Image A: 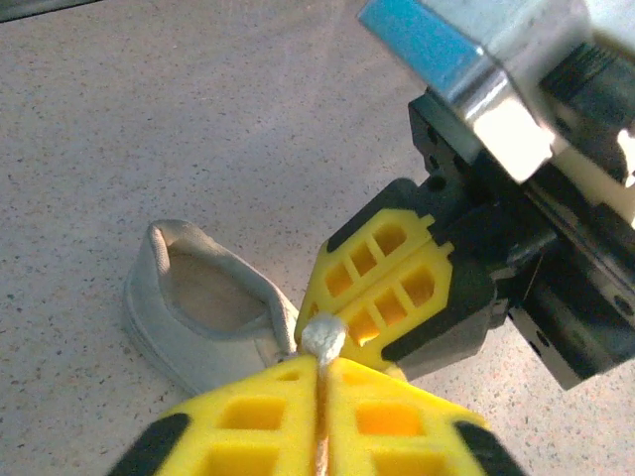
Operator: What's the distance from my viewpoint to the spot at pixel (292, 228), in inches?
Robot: 13.5in
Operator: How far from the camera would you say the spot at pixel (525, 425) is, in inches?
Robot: 11.8in
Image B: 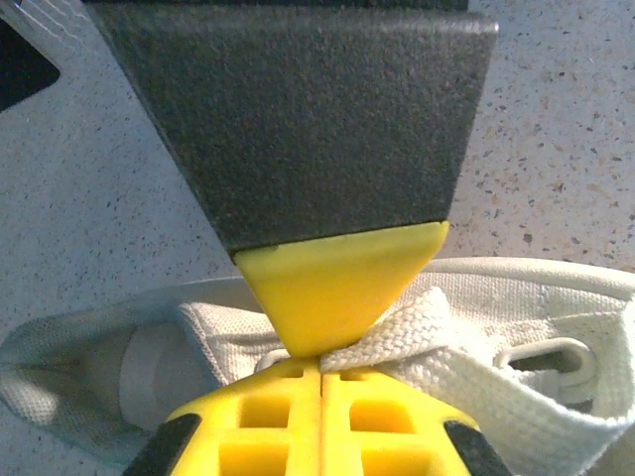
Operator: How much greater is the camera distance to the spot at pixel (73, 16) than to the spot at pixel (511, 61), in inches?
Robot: 8.5in
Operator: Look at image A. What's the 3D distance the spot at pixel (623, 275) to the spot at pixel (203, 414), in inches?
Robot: 4.2in
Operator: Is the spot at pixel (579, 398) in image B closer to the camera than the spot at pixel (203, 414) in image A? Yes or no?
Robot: No
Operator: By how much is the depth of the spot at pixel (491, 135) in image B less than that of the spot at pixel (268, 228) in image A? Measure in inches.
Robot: 6.4in
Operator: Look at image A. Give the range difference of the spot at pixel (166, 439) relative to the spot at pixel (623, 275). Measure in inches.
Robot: -1.6in
